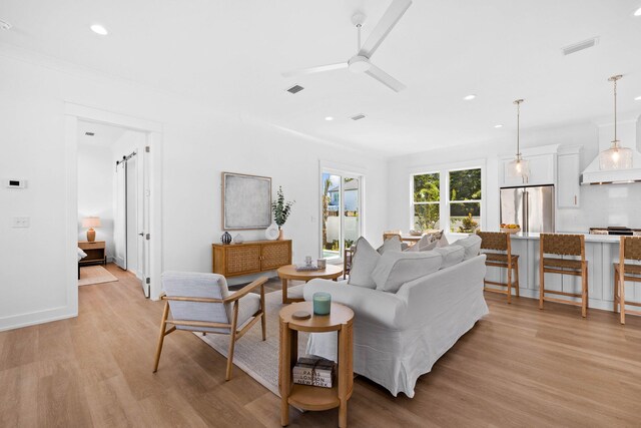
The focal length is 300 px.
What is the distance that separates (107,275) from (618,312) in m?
7.76

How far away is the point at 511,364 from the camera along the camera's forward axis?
2357 mm

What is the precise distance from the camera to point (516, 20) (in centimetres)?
256

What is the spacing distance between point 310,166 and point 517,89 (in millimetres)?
3611

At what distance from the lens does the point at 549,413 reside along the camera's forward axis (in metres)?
1.78

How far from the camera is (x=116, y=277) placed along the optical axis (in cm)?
544

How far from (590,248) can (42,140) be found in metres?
6.49

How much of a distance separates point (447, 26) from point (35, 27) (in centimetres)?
364

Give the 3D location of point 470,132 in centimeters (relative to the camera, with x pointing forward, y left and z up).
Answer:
(603, -299, 162)

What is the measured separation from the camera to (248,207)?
16.4 ft

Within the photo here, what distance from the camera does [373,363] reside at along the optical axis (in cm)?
206

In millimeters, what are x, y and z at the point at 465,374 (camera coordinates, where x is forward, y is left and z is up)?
(2213, -1061, -1175)

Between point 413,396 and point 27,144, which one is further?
point 27,144

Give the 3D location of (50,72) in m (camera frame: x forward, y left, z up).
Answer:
(3.26, 2.91, 1.52)

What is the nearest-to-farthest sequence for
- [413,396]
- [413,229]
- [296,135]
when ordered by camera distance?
[413,396]
[296,135]
[413,229]

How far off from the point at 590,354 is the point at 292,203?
447cm

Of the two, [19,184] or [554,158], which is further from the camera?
[554,158]

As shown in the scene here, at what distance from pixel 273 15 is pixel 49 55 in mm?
2506

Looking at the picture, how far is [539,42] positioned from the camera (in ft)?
9.47

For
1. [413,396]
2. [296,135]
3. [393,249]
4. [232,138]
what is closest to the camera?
[413,396]

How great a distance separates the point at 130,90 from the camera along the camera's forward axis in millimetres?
3791

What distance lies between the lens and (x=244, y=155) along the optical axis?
198 inches

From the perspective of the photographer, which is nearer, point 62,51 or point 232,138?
point 62,51
